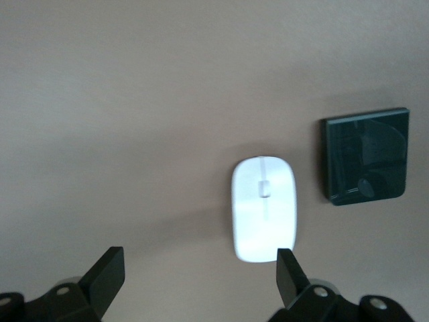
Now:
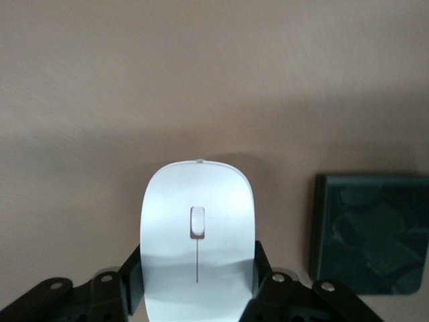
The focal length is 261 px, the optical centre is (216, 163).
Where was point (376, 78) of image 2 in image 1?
[355, 42]
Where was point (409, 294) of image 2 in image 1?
[398, 196]
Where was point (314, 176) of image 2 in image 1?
[317, 121]
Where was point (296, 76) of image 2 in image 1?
[297, 50]
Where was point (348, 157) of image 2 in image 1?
[342, 104]
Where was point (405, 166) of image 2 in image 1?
[385, 103]
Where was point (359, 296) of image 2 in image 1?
[363, 204]
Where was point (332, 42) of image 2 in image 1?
[319, 22]
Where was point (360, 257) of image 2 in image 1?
[359, 174]
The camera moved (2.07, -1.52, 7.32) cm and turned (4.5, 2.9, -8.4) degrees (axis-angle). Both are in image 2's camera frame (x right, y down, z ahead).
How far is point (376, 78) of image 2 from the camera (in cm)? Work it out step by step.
Same point in image 1: (355, 42)
Lens distortion: small
With the camera's turn undone = (355, 42) rotated by (-4.5, -2.9, 8.4) degrees = (349, 88)
Disparity in x = 349 − 376 = -27 px
Pixels from centre = 349 − 216 = 133 px
Depth = (focal length × move right − pixels from centre × move ahead) / disparity = (261 × 2.07 − 133 × 7.32) / (-27) = (540.27 − 973.56) / (-27) = -433.29 / (-27) = 16.0 cm
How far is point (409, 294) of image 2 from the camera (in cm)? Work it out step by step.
Same point in image 1: (398, 196)
Lens distortion: small
With the camera's turn undone = (398, 196) rotated by (-4.5, -2.9, 8.4) degrees = (374, 241)
Disparity in y = 241 − 294 = -53 px
Pixels from centre = 241 − 163 = 78 px
Depth = (focal length × move down − pixels from centre × move ahead) / disparity = (261 × (-1.52) − 78 × 7.32) / (-53) = (-396.72 − 570.96) / (-53) = -967.68 / (-53) = 18.3 cm
